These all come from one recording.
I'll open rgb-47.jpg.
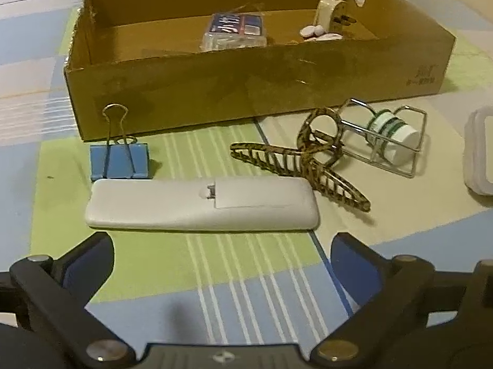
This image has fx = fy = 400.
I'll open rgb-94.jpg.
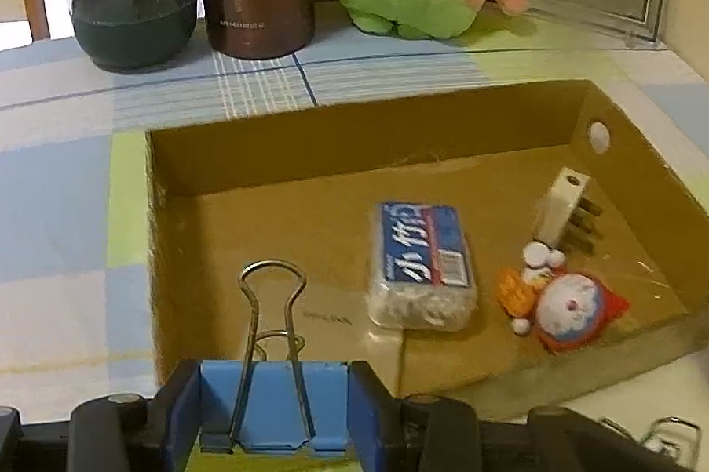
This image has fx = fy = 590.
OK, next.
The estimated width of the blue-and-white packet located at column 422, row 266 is 2.2 inches.
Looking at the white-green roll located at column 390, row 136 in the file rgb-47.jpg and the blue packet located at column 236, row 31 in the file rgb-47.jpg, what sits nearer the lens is the white-green roll.
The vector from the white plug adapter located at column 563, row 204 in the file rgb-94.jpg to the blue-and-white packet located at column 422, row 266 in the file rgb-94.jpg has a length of 4.3 inches.
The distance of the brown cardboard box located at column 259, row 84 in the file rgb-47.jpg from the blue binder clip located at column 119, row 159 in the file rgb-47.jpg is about 4.7 inches.
